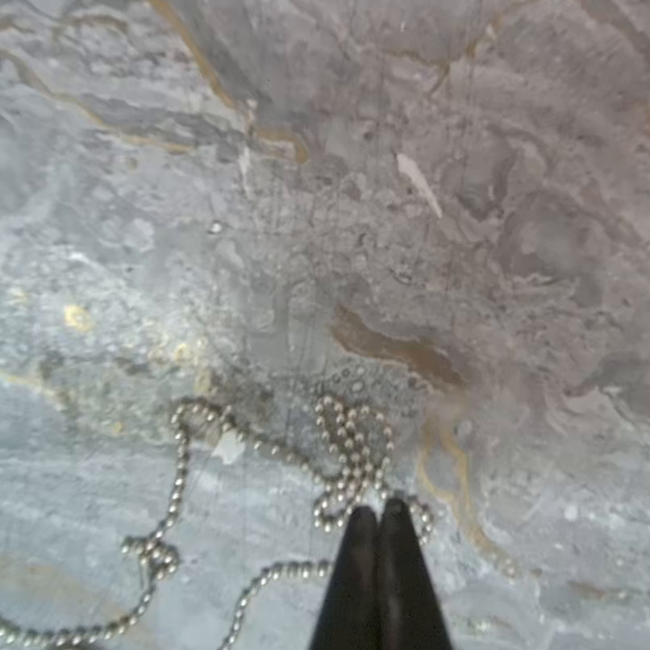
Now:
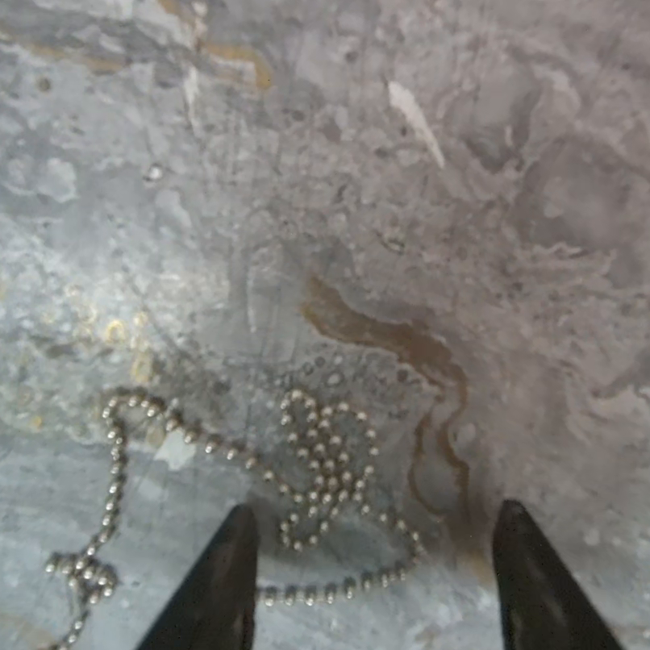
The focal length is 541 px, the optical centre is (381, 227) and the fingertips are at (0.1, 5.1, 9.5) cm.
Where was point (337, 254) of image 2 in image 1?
[359, 287]
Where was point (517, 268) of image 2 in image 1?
[501, 294]
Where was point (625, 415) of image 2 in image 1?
[593, 410]
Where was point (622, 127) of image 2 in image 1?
[579, 183]
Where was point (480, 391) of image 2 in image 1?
[475, 393]
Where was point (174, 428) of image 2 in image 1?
[228, 430]
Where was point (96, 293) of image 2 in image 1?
[168, 323]
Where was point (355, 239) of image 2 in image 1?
[372, 274]
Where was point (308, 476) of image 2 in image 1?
[337, 467]
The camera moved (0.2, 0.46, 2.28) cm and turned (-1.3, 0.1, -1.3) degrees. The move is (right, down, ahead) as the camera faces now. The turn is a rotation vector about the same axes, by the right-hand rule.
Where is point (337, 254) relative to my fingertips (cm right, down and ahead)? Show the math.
Match in image 1: (359, 287)
Lens distortion: small, but non-square pixels can throw off triangulation
Estimated depth ≈ 8.5 cm
Right of the camera = (x - centre x) * depth / focal length = (337 - 381) * 8.5 / 541 = -0.7 cm
Down from the camera = (y - centre y) * depth / focal length = (254 - 227) * 8.5 / 541 = 0.4 cm
Offset = (right, down, depth) - fingertips = (-0.7, 0.4, 8.5) - (0.1, 5.1, 9.5) = (-0.8, -4.7, -1.0) cm
Between the fingers? no
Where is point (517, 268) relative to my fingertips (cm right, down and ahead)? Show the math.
Match in image 1: (501, 294)
Lens distortion: small
Corrected for the turn = (501, 294) rotated by (1.3, -0.1, 1.3) degrees = (498, 284)
Shift in x = 498 - 517 = -19 px
Pixels from centre = 498 - 381 = 117 px
Depth = (focal length * move right - pixels from centre * move ahead) / shift = (541 * 0.2 - 117 * 2.28) / (-19) = (108.2 - 266.76) / (-19) = -158.56 / (-19) = 8.3 cm
Right of the camera = (x - centre x) * depth / focal length = (517 - 381) * 8.3 / 541 = 2.1 cm
Down from the camera = (y - centre y) * depth / focal length = (268 - 227) * 8.3 / 541 = 0.6 cm
Offset = (right, down, depth) - fingertips = (2.1, 0.6, 8.3) - (0.1, 5.1, 9.5) = (2.0, -4.5, -1.2) cm
Between the fingers? no
